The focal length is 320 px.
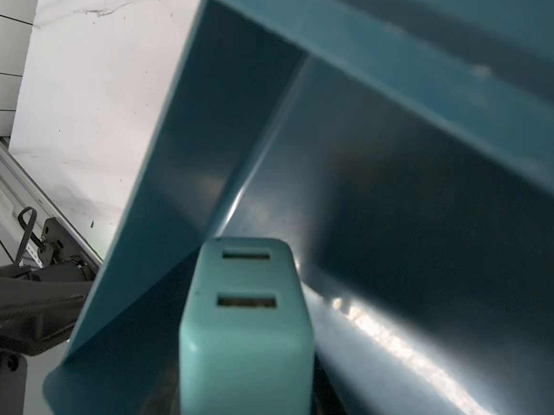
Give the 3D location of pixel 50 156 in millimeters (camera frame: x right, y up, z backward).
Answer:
(-338, 70, -442)

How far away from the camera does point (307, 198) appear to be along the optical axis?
0.120m

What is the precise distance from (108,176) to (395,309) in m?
0.384

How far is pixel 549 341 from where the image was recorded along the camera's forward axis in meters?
0.099

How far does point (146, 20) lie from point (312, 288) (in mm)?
349

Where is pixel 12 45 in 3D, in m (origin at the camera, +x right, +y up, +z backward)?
(-0.427, 0.243, -0.459)

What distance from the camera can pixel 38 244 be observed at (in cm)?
44.1

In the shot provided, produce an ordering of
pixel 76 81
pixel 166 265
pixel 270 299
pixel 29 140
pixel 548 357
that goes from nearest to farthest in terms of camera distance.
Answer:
pixel 270 299, pixel 548 357, pixel 166 265, pixel 76 81, pixel 29 140

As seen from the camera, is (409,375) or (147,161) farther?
(409,375)

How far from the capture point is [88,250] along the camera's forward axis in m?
0.421

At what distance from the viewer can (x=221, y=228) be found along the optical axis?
14.0cm

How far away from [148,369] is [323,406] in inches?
3.03

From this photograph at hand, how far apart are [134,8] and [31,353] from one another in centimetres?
34.8

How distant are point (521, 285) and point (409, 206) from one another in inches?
1.34

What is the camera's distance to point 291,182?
0.122 m

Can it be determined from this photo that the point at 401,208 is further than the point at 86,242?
No

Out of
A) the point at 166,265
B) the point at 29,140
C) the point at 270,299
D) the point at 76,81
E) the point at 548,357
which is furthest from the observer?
the point at 29,140

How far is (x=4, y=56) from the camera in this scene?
45.9cm

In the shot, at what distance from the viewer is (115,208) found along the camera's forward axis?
1.291 feet

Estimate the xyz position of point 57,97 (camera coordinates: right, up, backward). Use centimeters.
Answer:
(-31.5, 14.7, -42.0)

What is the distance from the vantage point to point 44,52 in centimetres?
42.2

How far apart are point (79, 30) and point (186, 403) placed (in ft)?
1.557

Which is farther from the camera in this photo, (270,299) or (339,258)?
(339,258)
